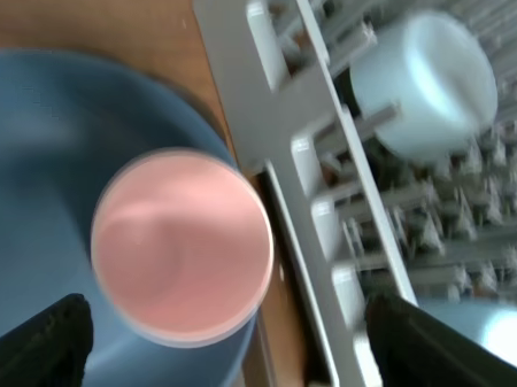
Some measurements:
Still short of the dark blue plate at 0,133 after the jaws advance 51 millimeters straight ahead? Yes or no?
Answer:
yes
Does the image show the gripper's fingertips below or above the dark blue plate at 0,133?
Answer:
below
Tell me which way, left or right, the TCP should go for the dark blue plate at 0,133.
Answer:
left
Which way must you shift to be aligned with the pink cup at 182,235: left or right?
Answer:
left
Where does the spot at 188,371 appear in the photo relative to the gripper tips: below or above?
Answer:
below
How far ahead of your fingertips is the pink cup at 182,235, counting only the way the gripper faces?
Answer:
5.9 centimeters
